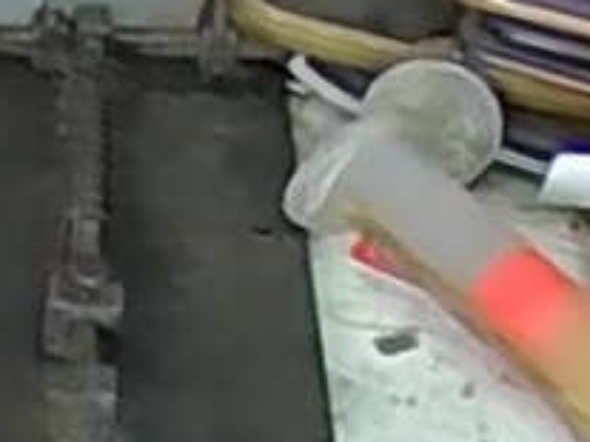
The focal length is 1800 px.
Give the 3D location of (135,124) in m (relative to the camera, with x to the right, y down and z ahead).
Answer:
(-0.031, -0.019, 0.350)

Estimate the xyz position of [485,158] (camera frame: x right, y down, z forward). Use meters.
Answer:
(0.037, -0.012, 0.349)

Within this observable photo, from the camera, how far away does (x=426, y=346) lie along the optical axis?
1.012 feet

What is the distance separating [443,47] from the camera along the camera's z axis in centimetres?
35.7

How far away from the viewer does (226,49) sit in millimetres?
366

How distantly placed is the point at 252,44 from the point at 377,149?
2.21 inches

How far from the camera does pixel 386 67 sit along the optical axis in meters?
0.36

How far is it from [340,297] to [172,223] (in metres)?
0.03

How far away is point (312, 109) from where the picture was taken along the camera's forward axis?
0.36 m

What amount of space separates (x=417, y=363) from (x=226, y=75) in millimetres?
88

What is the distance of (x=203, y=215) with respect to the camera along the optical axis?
32.8 cm

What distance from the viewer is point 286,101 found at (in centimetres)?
36.4

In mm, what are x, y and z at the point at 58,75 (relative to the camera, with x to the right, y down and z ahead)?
(-47, -29, 354)

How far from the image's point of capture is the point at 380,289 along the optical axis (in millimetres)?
322

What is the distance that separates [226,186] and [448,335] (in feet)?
0.17

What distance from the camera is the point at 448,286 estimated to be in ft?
1.00
